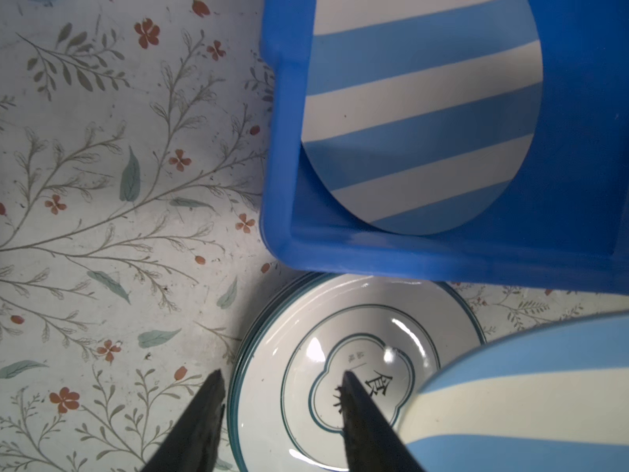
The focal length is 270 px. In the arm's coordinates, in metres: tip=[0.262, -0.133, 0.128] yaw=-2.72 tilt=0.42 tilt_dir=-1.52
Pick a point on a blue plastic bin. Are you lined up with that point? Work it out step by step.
Blue plastic bin: at (566, 231)
Going straight down, the gripper lands at: (252, 293)
Gap right in the image ≈ 0.284 m
Gap up in the image ≈ 0.044 m
Image right, in the arm's axes = (cos(yaw), sin(yaw)) = (cos(-2.72), sin(-2.72)) = (-0.912, -0.409)
Image up, in the arm's axes = (-sin(yaw), cos(yaw)) = (0.409, -0.912)
Move = gap right × image right + gap up × image up = 0.284 × (-0.912, -0.409) + 0.044 × (0.409, -0.912) = (-0.241, -0.156) m
Target = tip + move = (0.262, -0.133) + (-0.241, -0.156) = (0.021, -0.289) m
Length of the move = √((-0.241)² + (-0.156)²) = 0.287 m
Lined up (within 0.02 m)? 0.287 ≥ 0.02, so no
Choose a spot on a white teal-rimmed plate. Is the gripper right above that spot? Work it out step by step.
White teal-rimmed plate: at (385, 328)
Going straight down, the gripper lands at: (252, 293)
Gap right in the image ≈ 0.106 m
Gap up in the image ≈ -0.028 m
Image right, in the arm's axes = (cos(yaw), sin(yaw)) = (cos(-2.72), sin(-2.72)) = (-0.912, -0.409)
Image up, in the arm's axes = (-sin(yaw), cos(yaw)) = (0.409, -0.912)
Move = gap right × image right + gap up × image up = 0.106 × (-0.912, -0.409) + (-0.028) × (0.409, -0.912) = (-0.108, -0.018) m
Target = tip + move = (0.262, -0.133) + (-0.108, -0.018) = (0.154, -0.151) m
Length of the move = √((-0.108)² + (-0.018)²) = 0.109 m
Lined up (within 0.02 m)? 0.109 ≥ 0.02, so no
